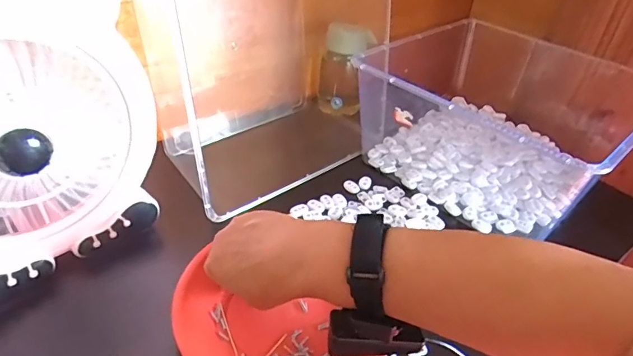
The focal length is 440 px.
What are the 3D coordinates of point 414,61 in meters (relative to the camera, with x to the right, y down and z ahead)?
(0.172, -0.203, 0.773)

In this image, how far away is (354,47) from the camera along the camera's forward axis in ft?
2.210

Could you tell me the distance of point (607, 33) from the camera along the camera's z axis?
59.1 centimetres

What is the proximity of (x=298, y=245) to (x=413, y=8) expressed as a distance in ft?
2.129

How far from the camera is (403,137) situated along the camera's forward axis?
65.0 centimetres

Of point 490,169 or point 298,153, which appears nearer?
point 490,169

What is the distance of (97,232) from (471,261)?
1.162 feet

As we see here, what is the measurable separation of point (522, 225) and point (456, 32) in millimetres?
336

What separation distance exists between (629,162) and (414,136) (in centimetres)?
33.8

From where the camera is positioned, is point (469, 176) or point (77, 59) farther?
point (469, 176)

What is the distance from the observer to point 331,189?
56.3cm

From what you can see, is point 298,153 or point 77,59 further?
point 298,153

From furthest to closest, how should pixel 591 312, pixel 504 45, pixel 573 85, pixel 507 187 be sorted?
1. pixel 504 45
2. pixel 573 85
3. pixel 507 187
4. pixel 591 312

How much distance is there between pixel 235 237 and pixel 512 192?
380 mm

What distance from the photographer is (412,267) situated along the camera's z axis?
0.304m

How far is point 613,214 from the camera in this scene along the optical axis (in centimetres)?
63.3

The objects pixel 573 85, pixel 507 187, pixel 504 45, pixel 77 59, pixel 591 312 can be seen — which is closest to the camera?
pixel 591 312

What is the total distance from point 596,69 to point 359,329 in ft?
1.735

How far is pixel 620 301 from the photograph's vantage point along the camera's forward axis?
0.817 ft

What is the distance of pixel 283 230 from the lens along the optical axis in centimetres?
35.3

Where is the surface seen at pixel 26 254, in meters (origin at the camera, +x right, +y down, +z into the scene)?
(-0.266, 0.071, 0.407)

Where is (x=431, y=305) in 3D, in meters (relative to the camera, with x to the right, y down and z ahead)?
(0.079, 0.088, 0.303)

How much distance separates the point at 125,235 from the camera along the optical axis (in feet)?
1.524
